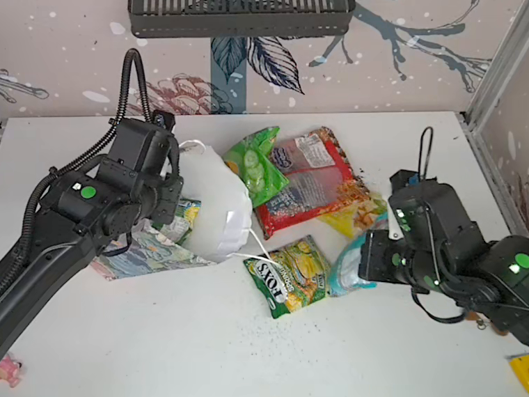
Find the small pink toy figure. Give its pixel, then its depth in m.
(8, 371), 0.832 m
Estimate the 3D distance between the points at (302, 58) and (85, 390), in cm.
81.9
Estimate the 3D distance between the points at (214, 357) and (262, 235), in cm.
25.8
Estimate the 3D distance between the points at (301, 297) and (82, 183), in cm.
53.6
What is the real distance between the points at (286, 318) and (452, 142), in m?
0.614
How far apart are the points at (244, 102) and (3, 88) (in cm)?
58.1
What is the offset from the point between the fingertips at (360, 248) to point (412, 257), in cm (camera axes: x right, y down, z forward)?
1.5, -1.6, -15.2
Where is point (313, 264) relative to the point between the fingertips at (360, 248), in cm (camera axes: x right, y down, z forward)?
-2.9, 6.2, 19.7
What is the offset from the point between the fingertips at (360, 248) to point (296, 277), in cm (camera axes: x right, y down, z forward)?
-6.4, 8.4, 18.3
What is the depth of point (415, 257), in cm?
58.9
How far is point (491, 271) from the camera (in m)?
0.479
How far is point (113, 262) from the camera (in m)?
0.889
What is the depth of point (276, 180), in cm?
93.4
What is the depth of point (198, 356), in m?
0.878
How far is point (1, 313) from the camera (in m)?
0.445
